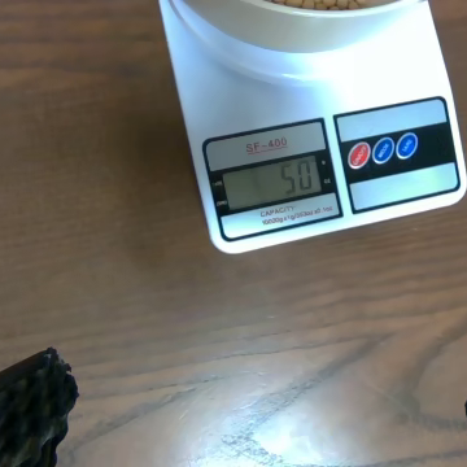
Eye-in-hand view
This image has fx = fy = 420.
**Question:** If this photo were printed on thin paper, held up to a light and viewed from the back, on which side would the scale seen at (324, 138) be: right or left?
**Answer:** left

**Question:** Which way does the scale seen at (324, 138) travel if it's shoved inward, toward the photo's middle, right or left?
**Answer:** left

